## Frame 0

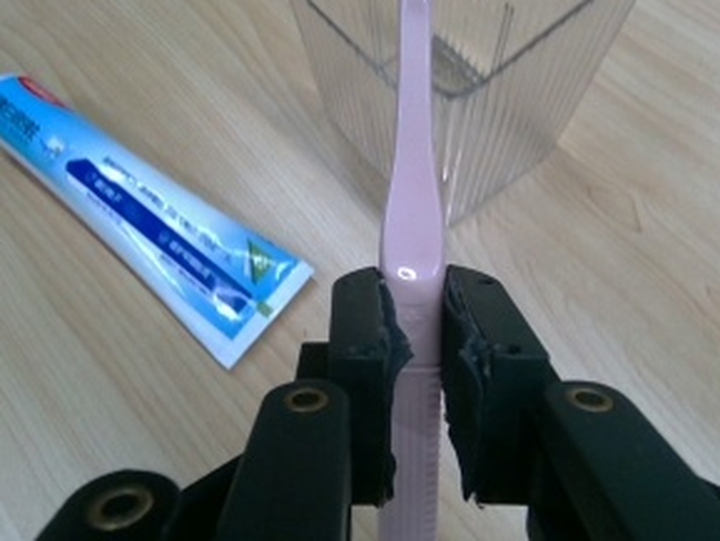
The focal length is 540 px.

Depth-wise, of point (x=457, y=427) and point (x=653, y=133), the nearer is point (x=457, y=427).
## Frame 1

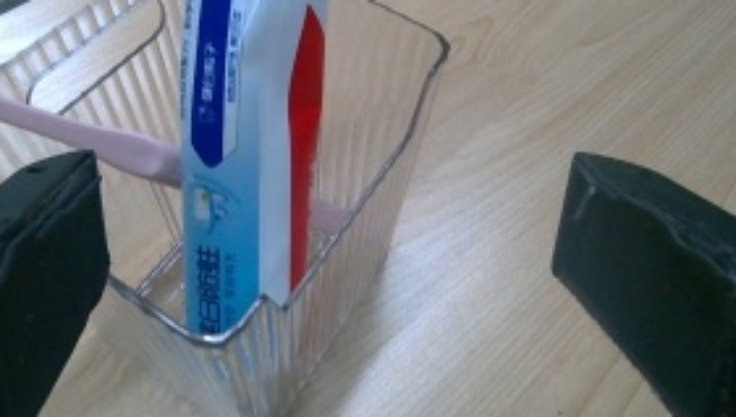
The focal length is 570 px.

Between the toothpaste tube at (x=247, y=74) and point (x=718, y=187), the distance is 23 centimeters.
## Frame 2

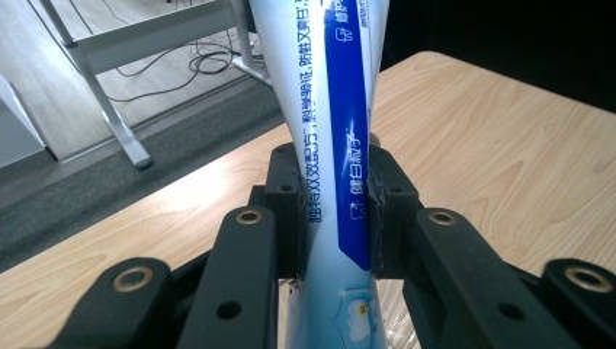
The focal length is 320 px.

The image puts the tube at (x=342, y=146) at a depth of 9 centimeters.
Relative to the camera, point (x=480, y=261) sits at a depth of 6 centimeters.
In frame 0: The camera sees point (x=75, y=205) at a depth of 26 centimeters.
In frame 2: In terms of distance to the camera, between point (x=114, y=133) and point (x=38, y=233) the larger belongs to point (x=114, y=133).
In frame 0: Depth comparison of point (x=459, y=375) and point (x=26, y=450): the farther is point (x=26, y=450).
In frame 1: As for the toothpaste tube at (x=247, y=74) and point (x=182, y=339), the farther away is the toothpaste tube at (x=247, y=74).
